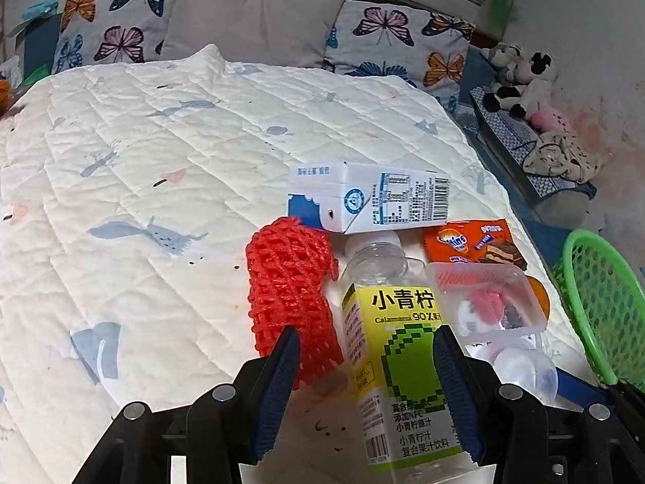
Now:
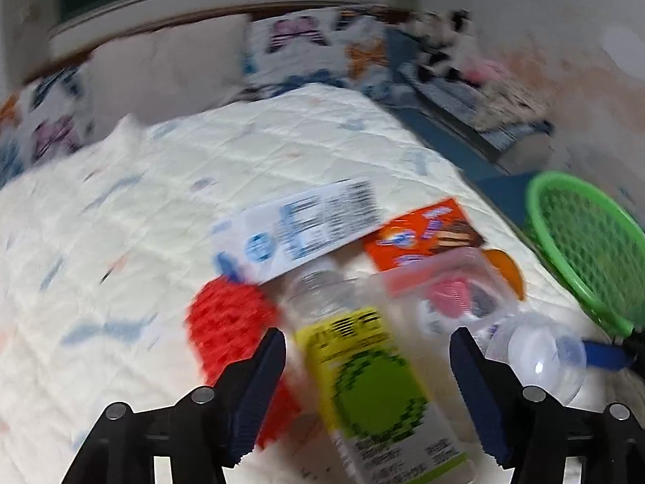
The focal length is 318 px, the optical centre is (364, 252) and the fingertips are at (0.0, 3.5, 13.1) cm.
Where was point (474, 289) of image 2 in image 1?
[508, 305]
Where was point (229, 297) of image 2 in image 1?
[302, 236]
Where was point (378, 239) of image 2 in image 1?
[437, 234]
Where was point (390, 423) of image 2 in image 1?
[425, 394]
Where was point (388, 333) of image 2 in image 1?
[440, 315]
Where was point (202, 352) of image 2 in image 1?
[261, 279]
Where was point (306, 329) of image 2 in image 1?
[366, 289]
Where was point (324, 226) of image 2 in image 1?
[406, 204]
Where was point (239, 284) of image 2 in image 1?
[315, 228]
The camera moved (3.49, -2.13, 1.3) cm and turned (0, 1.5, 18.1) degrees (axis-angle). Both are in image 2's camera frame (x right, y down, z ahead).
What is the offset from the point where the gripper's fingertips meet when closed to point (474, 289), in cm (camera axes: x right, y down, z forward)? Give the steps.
Same point in image 1: (508, 305)
Lens distortion: too large to triangulate
Depth: about 21.5 cm
Right of the camera: about 7.8 cm
Down from the camera: about 2.6 cm
Offset = (right, down, depth) - fingertips = (7.8, 2.6, 21.5) - (0.0, 3.5, 13.1) = (7.8, -0.9, 8.4) cm
Between the fingers? no
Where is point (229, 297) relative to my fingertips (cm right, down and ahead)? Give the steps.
Same point in image 1: (302, 236)
Lens distortion: too large to triangulate
Depth: about 16.5 cm
Right of the camera: about -7.6 cm
Down from the camera: about 2.5 cm
Offset = (right, down, depth) - fingertips = (-7.6, 2.5, 16.5) - (0.0, 3.5, 13.1) = (-7.6, -1.0, 3.4) cm
Between the fingers? no
